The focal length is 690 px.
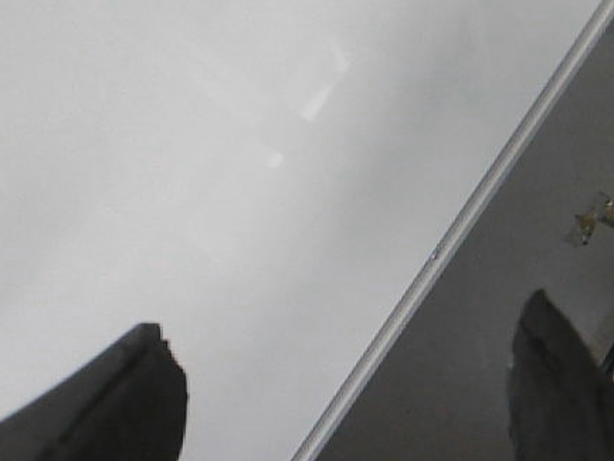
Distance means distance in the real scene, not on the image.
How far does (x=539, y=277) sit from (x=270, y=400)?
0.790m

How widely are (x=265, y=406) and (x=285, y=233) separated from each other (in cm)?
10.6

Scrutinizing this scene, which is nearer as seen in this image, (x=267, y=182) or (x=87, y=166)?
(x=87, y=166)

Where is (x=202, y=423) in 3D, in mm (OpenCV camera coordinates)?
(-56, 103, 380)

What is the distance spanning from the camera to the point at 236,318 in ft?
1.207

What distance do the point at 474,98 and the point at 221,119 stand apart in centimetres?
16.8

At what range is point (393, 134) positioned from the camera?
38.6 centimetres

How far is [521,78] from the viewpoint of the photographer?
1.408ft

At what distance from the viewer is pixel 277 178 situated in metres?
0.352

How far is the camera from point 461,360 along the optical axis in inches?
43.01

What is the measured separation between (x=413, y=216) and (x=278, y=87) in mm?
130

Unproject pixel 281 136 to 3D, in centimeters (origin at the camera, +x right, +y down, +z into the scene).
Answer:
(-1.3, -4.6, 34.5)

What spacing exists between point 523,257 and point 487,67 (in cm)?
74.8

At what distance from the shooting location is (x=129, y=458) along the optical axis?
9.6cm

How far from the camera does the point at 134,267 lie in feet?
1.063

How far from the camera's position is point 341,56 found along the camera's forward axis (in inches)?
13.70

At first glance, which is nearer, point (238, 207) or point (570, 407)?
point (570, 407)

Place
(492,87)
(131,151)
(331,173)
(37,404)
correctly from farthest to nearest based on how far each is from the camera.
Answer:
(492,87)
(331,173)
(131,151)
(37,404)

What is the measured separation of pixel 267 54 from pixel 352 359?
0.201 m

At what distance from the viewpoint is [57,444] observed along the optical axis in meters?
0.080

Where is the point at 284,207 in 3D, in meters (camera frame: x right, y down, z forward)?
(-0.012, -0.012, 0.361)

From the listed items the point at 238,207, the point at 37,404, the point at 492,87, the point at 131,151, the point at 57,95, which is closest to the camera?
the point at 37,404

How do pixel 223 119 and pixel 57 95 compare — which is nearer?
pixel 57 95
